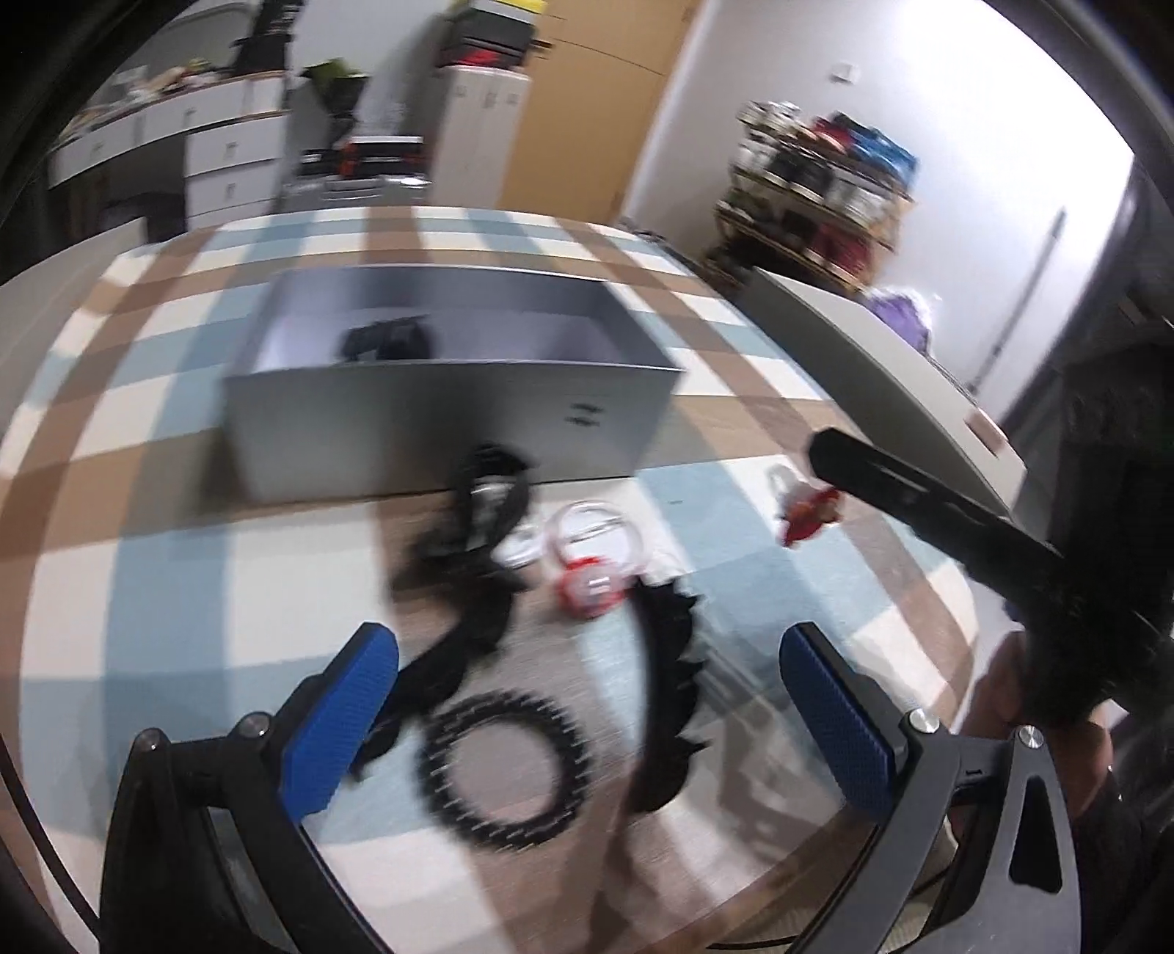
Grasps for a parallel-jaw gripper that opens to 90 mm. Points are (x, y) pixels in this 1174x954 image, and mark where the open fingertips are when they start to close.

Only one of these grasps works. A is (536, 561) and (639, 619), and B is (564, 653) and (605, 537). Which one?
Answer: B

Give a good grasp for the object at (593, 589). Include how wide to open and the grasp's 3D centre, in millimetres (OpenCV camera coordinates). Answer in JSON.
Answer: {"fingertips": [[577, 643], [599, 544]], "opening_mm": 47, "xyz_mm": [0, 34, 171]}

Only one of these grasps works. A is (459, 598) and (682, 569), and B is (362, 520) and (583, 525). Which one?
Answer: B

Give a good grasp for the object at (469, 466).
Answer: [[356, 542], [587, 534]]

